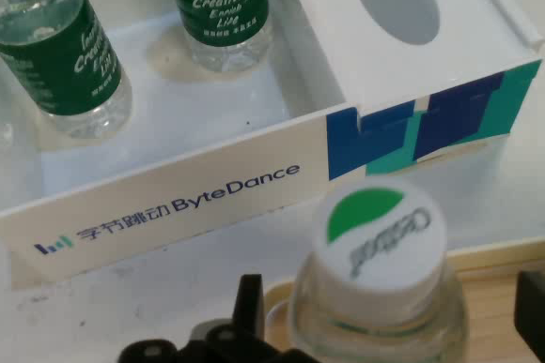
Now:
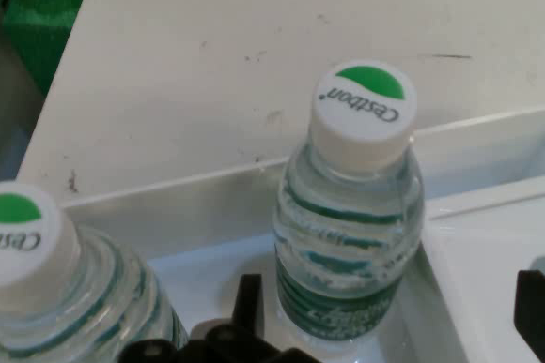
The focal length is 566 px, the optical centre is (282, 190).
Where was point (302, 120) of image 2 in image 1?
out of view
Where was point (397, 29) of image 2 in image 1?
out of view
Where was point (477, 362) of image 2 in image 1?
[307, 7]
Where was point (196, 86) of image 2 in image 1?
out of view
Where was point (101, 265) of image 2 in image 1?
out of view
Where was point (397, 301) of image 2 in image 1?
[284, 37]
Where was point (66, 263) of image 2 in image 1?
out of view
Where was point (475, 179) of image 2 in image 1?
out of view
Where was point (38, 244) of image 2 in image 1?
out of view
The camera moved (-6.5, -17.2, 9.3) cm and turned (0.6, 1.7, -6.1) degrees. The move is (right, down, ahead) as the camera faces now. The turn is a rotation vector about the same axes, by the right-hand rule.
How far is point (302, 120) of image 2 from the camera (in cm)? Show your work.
In image 1: out of view, so can't triangulate
Estimated depth ≈ 40.5 cm
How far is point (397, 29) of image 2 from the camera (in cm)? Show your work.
In image 1: out of view, so can't triangulate
Estimated depth ≈ 45.0 cm
